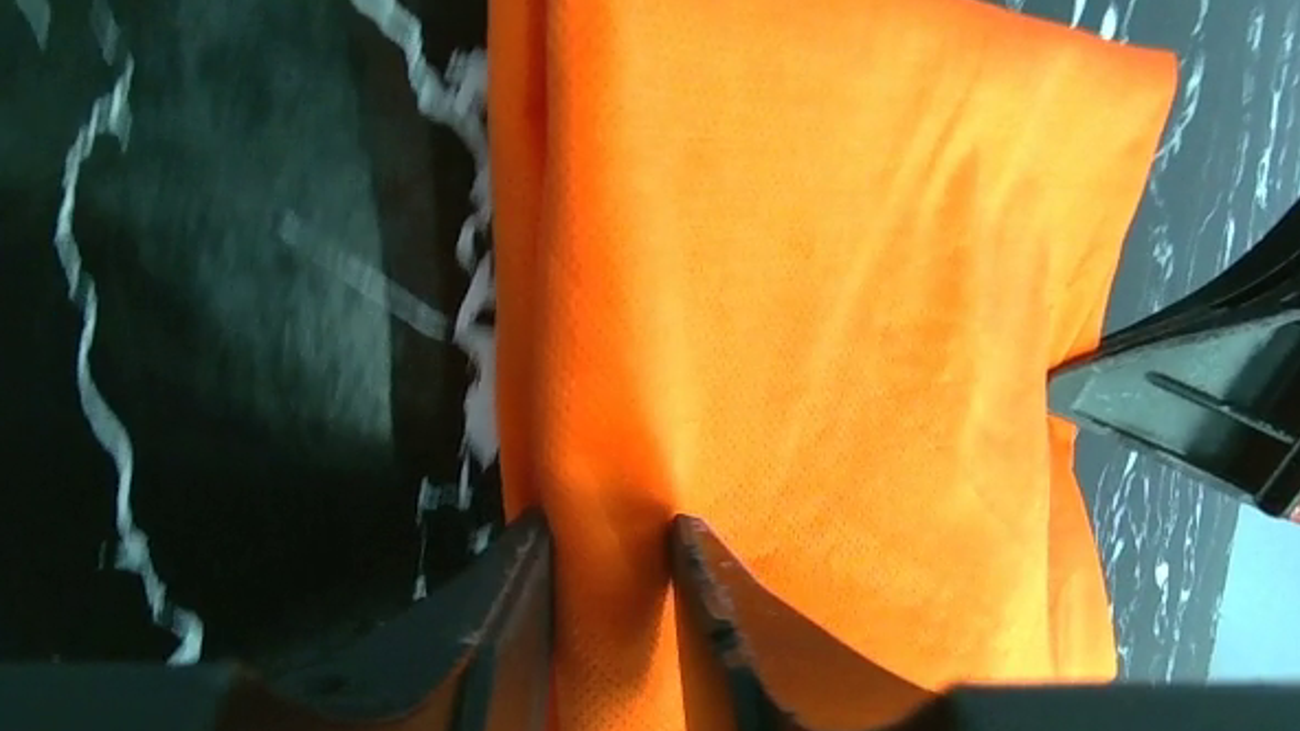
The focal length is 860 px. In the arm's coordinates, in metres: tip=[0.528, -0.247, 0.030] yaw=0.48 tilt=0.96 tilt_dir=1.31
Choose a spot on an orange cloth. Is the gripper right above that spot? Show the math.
Orange cloth: at (817, 192)
Where the gripper would land: (611, 536)
Error right in the image ≈ 0.052 m
Error up in the image ≈ 0.060 m
Image right, in the arm's axes = (cos(yaw), sin(yaw)) = (cos(0.48), sin(0.48)) = (0.887, 0.462)
Image up, in the arm's axes = (-sin(yaw), cos(yaw)) = (-0.462, 0.887)
Move = error right × image right + error up × image up = 0.052 × (0.887, 0.462) + 0.060 × (-0.462, 0.887) = (0.018, 0.077) m
Goal = tip + move = (0.528, -0.247) + (0.018, 0.077) = (0.546, -0.170) m
Distance to move = √(0.018² + 0.077²) = 0.079 m
Lined up (within 0.02 m)? 0.079 ≥ 0.02, so no
